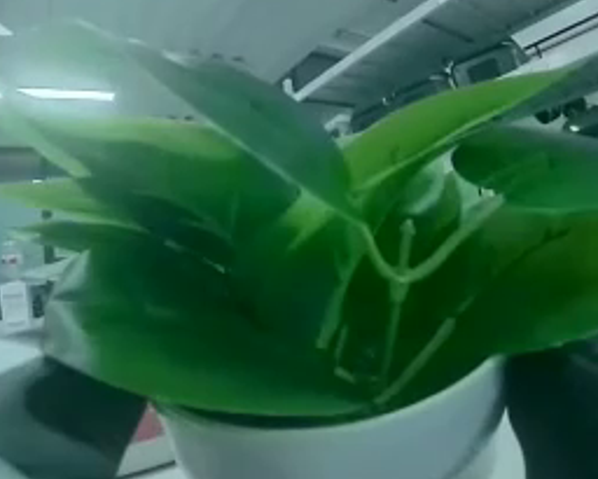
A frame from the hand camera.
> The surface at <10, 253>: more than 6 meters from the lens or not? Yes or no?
No
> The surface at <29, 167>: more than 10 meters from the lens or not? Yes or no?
No
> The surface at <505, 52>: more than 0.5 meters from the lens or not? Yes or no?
Yes
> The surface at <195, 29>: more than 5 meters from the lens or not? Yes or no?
No
